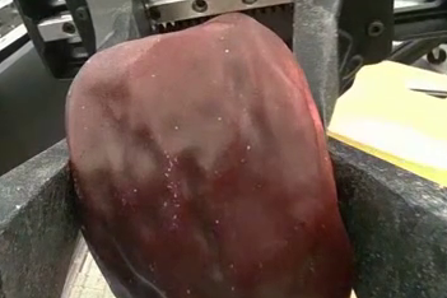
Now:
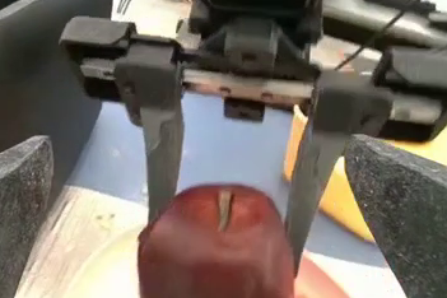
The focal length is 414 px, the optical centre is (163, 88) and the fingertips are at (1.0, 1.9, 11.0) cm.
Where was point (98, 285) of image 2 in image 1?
out of view
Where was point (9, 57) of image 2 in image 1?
[2, 115]
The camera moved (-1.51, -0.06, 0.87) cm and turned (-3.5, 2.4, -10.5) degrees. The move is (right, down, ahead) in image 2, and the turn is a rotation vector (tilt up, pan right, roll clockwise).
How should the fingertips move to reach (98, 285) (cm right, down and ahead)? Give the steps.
Same point in image 1: out of view, so can't triangulate
Estimated depth ≈ 26.8 cm
Right of the camera = (x − centre x) × depth ÷ focal length = (98 − 163) × 26.8 ÷ 414 = -4.2 cm
Down from the camera = (y − centre y) × depth ÷ focal length = (285 − 88) × 26.8 ÷ 414 = 12.8 cm
From the fingertips = (right, down, depth) − fingertips = (-4.2, 12.8, 26.8) − (1.0, 1.9, 11.0) = (-5.2, 10.9, 15.8) cm
If I closed now, would that point be between the fingertips? no
